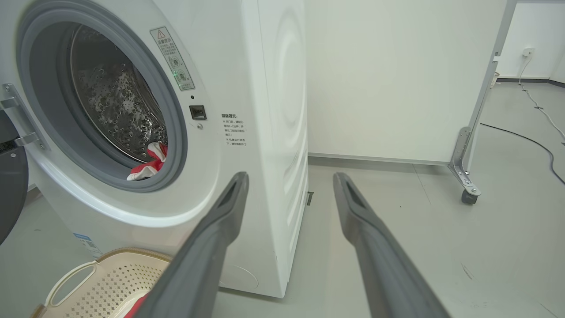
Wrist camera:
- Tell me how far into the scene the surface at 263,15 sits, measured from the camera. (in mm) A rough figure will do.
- Approx. 275 mm.
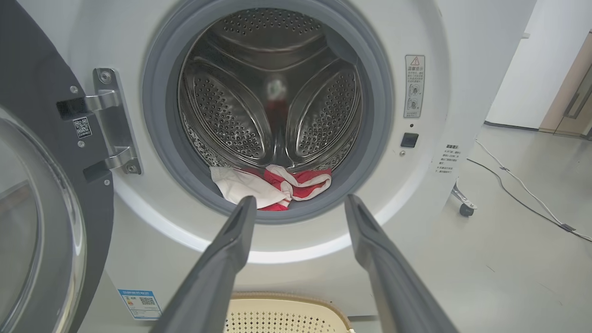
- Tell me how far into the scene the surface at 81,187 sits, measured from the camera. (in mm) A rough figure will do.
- Approx. 243 mm.
